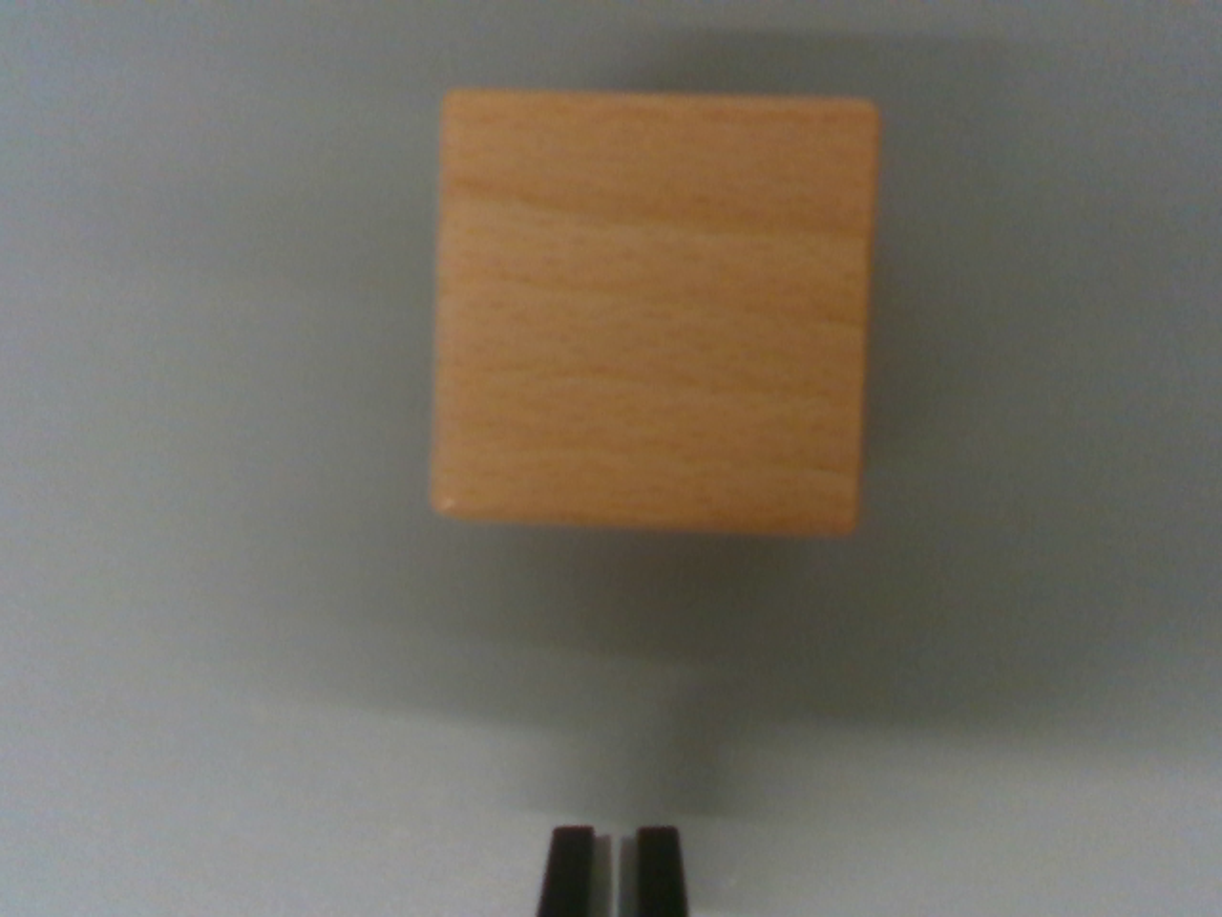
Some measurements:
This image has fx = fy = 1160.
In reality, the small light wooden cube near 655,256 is 4.4 cm wide.
